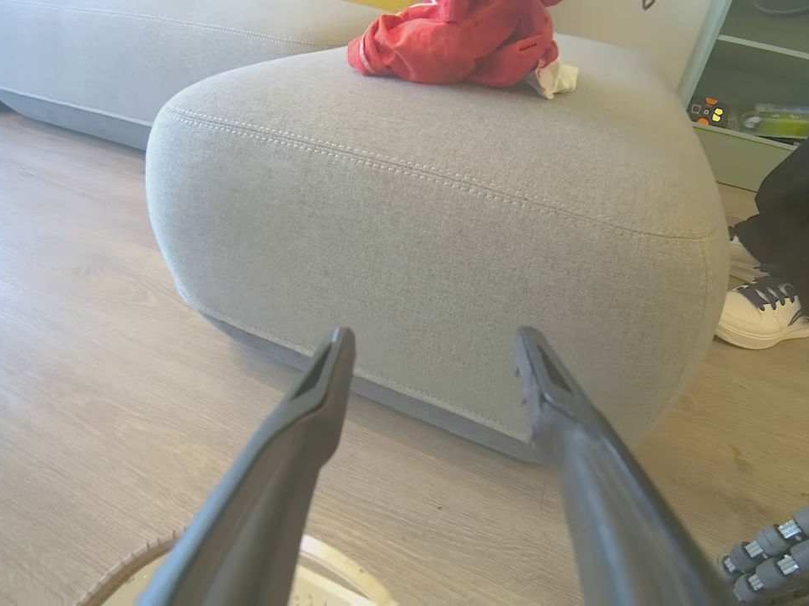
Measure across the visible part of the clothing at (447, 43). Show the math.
Real size ≈ 20.1 cm
Endpoints: (348, 43), (556, 43)
Apparent size = 556 − 348 = 208 px
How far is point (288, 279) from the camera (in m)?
0.392
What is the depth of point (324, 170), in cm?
33.4
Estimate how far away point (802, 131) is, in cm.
132.6
